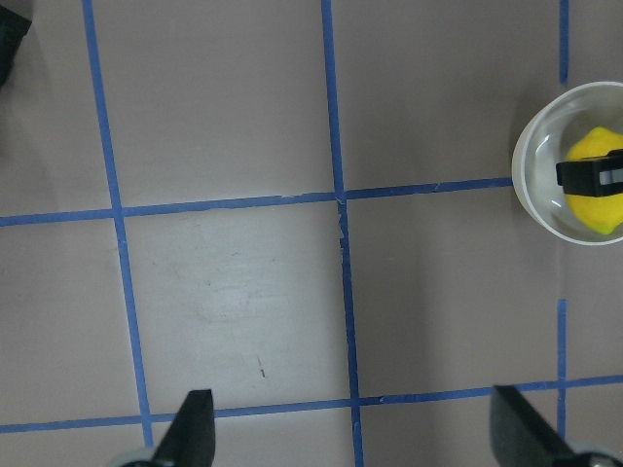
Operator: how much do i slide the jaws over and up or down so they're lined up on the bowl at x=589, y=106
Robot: right: 26.5 centimeters and up: 15.4 centimeters
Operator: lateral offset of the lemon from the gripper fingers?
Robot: right: 25.9 centimeters
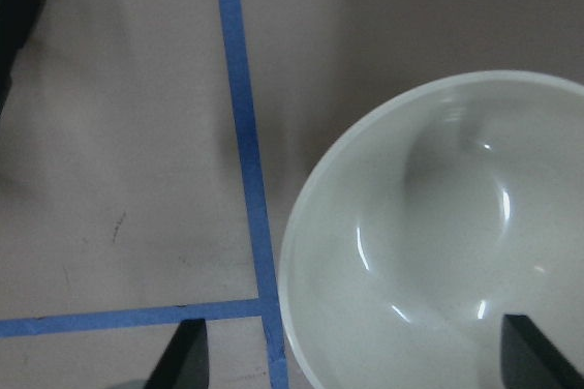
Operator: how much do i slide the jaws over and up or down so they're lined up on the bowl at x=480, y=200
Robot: right: 6.9 centimeters and up: 2.6 centimeters
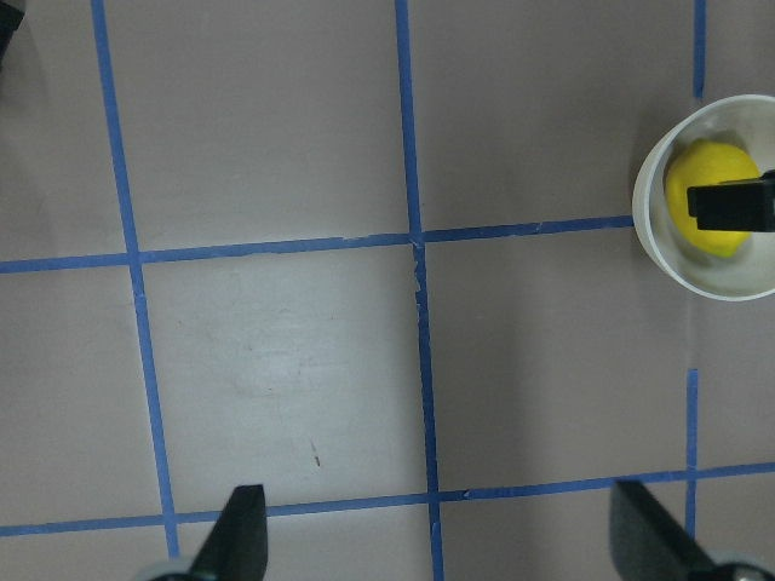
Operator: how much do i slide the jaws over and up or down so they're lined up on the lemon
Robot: right: 22.9 centimeters and up: 12.6 centimeters
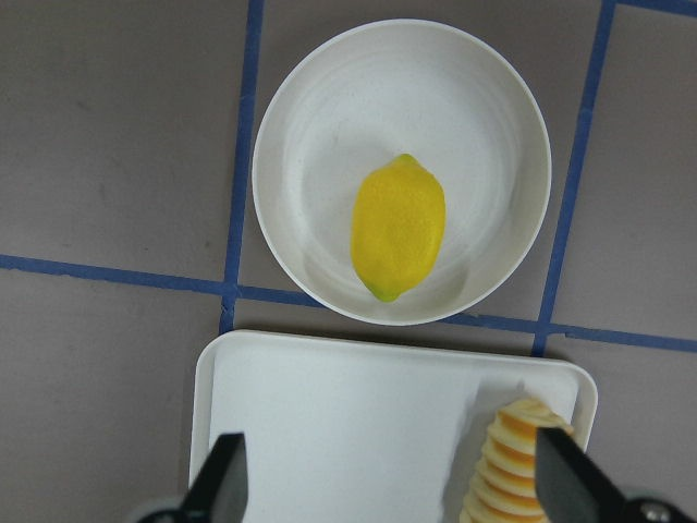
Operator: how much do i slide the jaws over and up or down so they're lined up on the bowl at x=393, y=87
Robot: right: 1.6 centimeters and up: 15.4 centimeters
